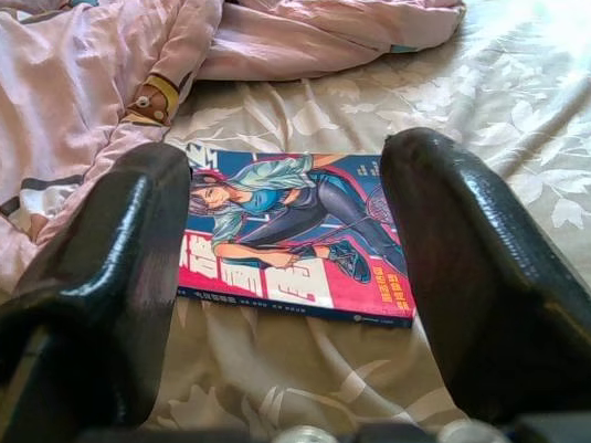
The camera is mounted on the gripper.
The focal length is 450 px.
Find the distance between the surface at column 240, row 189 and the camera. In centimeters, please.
37.2 centimeters, roughly.

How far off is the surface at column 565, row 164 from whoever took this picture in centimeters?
Maybe 37.7 centimeters.

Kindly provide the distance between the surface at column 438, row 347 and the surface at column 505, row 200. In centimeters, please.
I get 3.0 centimeters.

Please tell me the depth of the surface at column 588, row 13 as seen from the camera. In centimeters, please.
I'd estimate 53.9 centimeters.

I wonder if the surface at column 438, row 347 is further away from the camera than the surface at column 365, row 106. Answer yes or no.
No

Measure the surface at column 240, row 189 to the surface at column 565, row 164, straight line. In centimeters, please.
Around 27.5 centimeters, point to point.

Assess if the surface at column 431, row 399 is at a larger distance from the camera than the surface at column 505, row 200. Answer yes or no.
Yes

